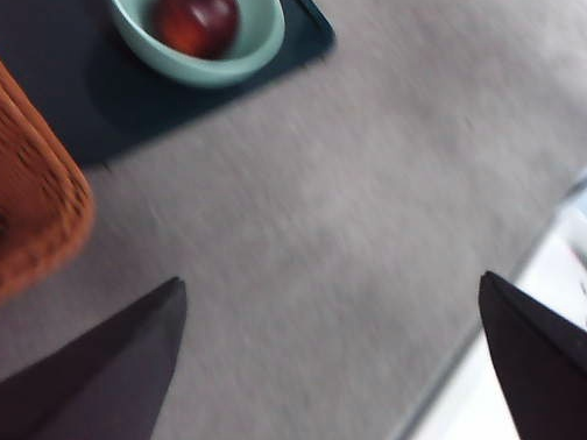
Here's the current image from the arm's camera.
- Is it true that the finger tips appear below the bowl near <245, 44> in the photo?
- Yes.
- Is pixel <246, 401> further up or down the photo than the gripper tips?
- Pixel <246, 401> is further down in the photo.
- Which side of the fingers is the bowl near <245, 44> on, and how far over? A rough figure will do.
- Roughly 7 centimeters left.
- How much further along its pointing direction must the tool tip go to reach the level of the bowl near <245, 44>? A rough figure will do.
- 31 centimeters or so.
